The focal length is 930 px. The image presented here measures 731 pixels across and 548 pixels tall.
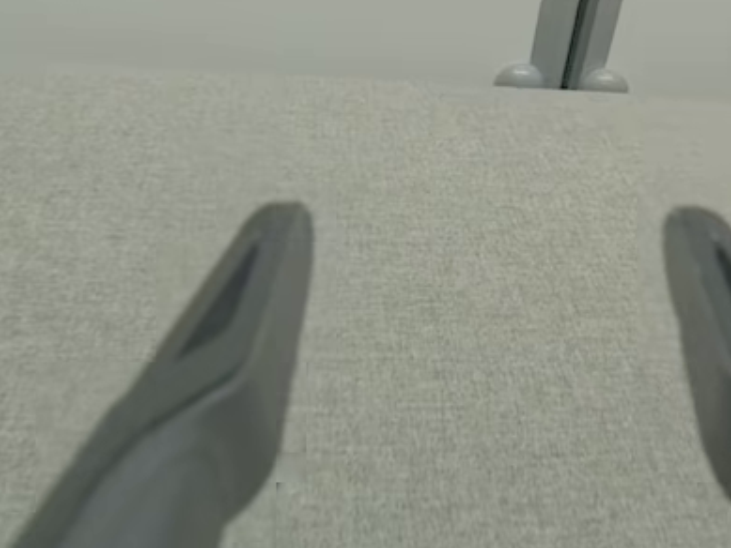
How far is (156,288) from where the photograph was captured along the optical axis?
27.5 centimetres

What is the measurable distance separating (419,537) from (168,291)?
0.11 meters

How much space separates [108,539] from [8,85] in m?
0.35

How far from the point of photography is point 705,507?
21.9 cm

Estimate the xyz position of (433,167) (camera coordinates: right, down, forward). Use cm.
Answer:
(2.5, -3.9, 33.4)

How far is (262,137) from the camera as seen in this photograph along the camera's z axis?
345 mm

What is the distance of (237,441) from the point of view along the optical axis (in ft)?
0.28

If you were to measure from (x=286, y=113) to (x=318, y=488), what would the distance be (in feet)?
0.60

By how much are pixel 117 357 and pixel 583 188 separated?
16.9 centimetres

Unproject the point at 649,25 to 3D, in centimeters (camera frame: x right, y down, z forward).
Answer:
(22.4, -19.7, 69.2)

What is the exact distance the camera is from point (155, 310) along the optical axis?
0.27 m

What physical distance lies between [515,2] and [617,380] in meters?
0.49

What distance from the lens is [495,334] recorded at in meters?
0.26

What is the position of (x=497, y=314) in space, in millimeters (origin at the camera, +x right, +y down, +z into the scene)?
(39, 12, 270)

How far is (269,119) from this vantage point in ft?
1.18

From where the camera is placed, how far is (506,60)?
0.71 metres

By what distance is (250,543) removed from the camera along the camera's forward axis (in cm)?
21.1
